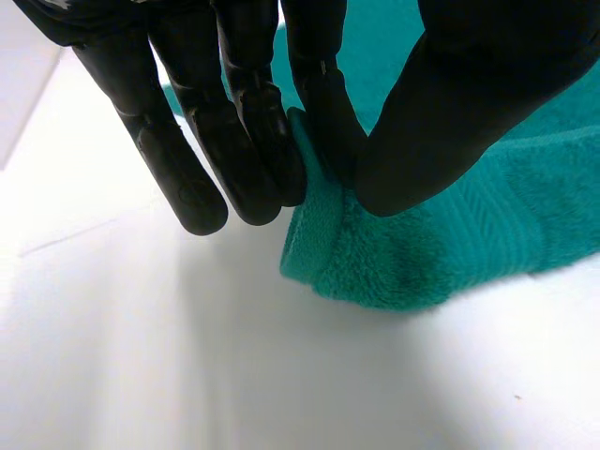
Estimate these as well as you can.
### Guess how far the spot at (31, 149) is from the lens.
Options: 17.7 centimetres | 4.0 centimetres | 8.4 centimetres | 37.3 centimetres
37.3 centimetres

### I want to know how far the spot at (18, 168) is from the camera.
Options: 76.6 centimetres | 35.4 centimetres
35.4 centimetres

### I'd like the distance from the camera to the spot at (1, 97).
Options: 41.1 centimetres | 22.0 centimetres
41.1 centimetres

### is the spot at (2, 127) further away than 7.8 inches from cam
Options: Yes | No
Yes

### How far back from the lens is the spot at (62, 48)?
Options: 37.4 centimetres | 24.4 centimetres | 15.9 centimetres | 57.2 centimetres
57.2 centimetres

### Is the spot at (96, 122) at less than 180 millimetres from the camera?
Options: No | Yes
No

